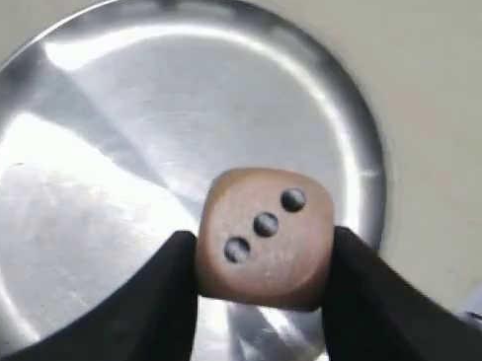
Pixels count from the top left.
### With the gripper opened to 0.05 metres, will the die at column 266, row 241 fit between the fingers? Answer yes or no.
Yes

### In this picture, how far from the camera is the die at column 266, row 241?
The depth is 10.4 centimetres.

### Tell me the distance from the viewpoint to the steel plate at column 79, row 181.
Close to 28.7 centimetres.

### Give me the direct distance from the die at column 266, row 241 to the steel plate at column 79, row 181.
The distance is about 20.9 centimetres.

